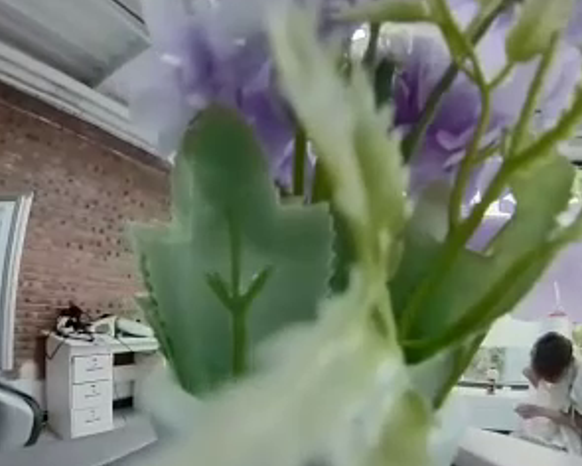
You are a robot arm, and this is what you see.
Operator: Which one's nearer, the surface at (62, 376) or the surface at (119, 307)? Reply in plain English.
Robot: That would be the surface at (62, 376).
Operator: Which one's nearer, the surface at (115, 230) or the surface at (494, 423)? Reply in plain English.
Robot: That would be the surface at (494, 423).
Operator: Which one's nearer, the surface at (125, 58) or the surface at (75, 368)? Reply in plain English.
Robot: That would be the surface at (75, 368).
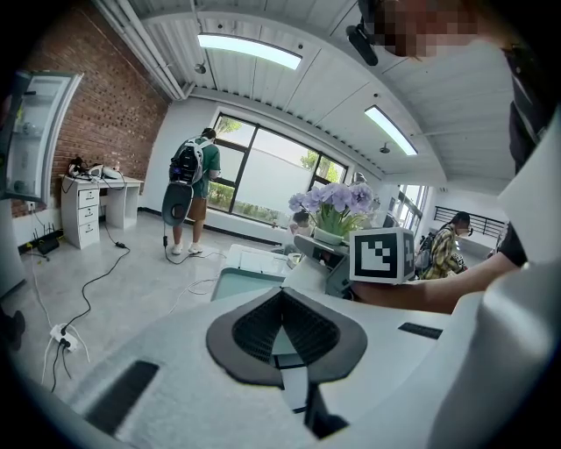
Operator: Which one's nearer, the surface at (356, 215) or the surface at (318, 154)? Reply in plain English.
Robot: That would be the surface at (356, 215).
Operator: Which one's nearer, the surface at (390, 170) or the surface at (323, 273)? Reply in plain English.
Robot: That would be the surface at (323, 273).
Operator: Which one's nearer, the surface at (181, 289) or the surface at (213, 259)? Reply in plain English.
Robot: That would be the surface at (181, 289).
